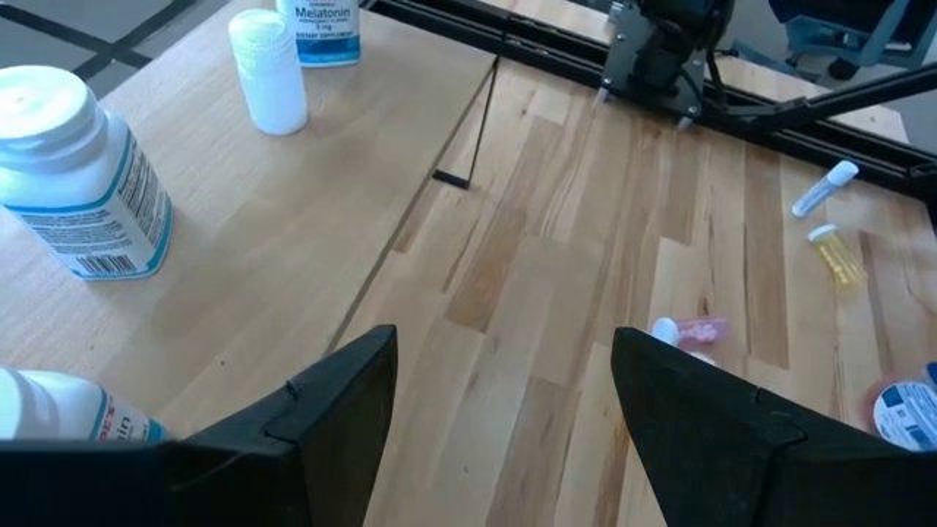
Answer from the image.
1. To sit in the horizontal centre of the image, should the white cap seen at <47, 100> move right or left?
Right.
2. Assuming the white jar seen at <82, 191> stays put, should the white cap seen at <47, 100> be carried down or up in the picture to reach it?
Down.
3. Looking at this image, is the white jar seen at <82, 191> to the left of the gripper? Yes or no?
Yes.
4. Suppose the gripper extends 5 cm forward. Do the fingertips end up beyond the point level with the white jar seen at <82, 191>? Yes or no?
No.
